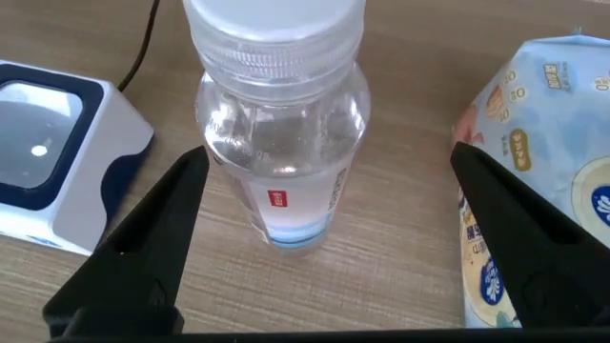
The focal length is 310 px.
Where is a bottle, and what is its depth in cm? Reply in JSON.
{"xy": [281, 124], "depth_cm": 8.9}
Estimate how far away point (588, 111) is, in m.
0.168
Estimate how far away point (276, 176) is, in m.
0.098
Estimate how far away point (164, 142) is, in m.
0.264
